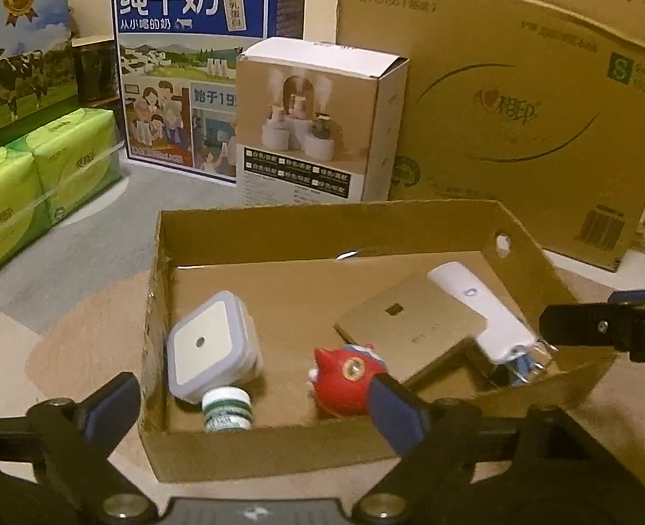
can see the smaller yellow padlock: No
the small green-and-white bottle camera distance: 10 in
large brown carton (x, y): (532, 93)
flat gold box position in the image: (411, 324)
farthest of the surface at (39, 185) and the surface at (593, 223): The surface at (593, 223)
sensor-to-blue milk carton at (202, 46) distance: 17 in
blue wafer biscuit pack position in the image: Can't see any blue wafer biscuit pack
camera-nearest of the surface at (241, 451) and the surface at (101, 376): The surface at (241, 451)
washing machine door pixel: Not visible
